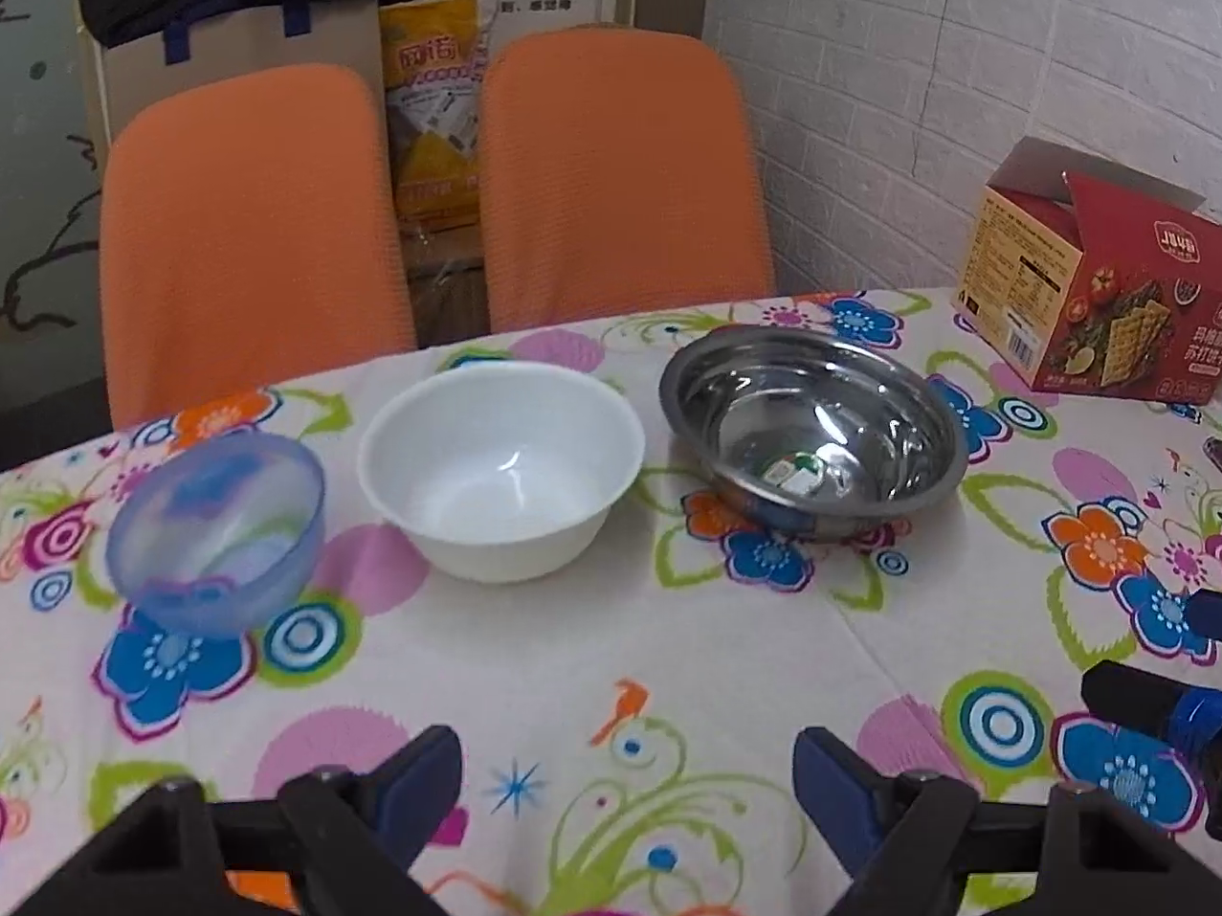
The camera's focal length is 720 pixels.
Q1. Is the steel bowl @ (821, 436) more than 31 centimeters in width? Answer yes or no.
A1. no

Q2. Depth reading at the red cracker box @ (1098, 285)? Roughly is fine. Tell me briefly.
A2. Around 37 centimeters.

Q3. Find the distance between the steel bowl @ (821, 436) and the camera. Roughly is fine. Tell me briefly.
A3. About 35 centimeters.

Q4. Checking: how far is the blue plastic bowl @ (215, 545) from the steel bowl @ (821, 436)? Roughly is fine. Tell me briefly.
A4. Just about 30 centimeters.

